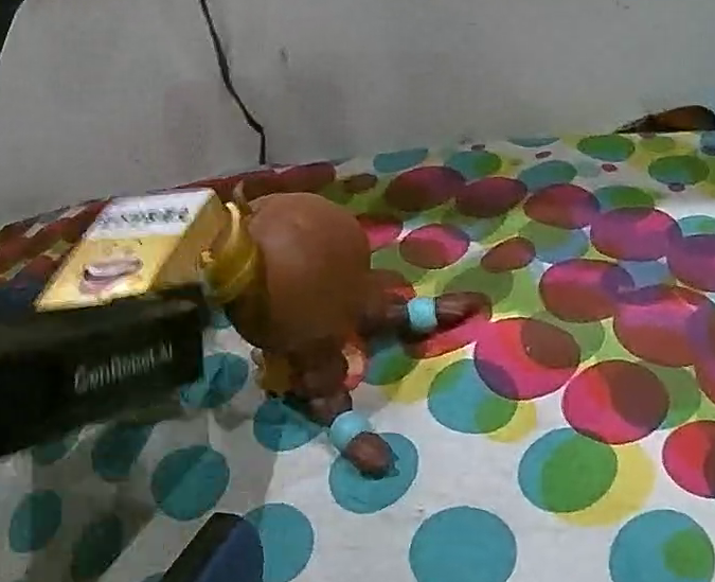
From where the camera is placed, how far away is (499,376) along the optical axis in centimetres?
17.6

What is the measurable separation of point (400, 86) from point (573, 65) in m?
0.075

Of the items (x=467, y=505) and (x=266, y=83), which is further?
(x=266, y=83)

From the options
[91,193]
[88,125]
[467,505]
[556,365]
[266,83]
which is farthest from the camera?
[91,193]

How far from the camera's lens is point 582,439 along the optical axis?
153mm

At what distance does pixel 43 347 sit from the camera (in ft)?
0.368

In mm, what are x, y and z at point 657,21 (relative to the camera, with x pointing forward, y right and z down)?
(232, 117, -114)

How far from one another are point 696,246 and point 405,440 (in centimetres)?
11.7

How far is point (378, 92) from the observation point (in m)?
0.280

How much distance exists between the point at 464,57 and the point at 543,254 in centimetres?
10.3

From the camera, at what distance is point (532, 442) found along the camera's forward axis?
6.18 inches

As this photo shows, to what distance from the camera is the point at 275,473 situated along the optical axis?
173 millimetres

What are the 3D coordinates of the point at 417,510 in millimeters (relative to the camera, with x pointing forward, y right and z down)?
(152, 13, 53)

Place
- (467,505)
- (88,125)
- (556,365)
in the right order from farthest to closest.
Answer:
(88,125) > (556,365) > (467,505)

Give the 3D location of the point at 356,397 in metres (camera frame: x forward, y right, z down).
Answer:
(0.184, -0.001, 0.030)

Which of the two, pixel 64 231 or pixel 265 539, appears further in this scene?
pixel 64 231

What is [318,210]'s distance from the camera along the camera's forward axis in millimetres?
162

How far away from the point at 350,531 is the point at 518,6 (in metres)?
0.206

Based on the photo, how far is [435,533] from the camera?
146mm

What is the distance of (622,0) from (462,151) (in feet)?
0.309

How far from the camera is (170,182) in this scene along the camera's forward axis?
0.330 m

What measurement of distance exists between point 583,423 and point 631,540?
0.036 metres

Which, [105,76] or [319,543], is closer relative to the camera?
[319,543]
